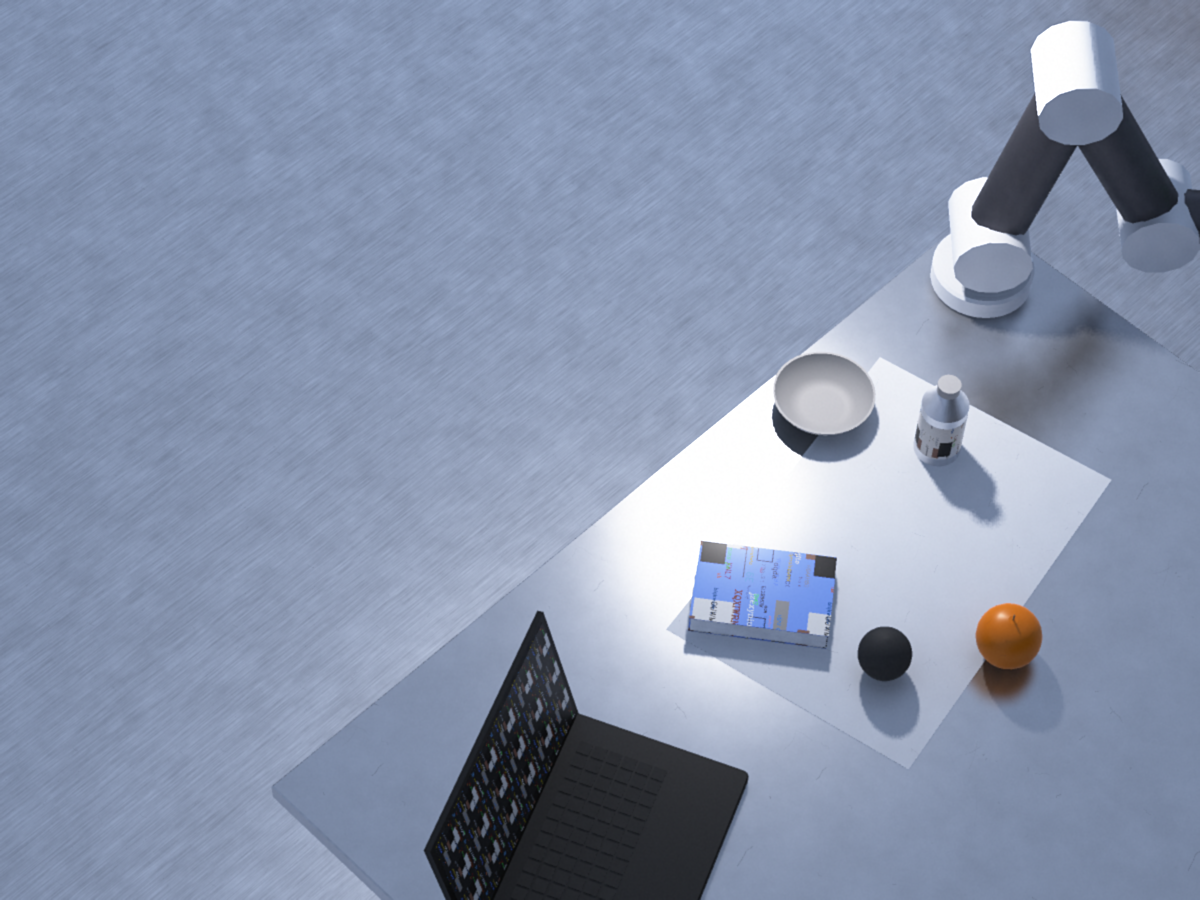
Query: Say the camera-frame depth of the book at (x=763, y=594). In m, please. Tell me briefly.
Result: 3.53 meters or so.
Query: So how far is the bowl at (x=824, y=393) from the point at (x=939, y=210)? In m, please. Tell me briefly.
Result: Around 1.14 meters.
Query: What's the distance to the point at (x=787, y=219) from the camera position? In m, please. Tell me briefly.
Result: It's roughly 4.78 meters from the lens.
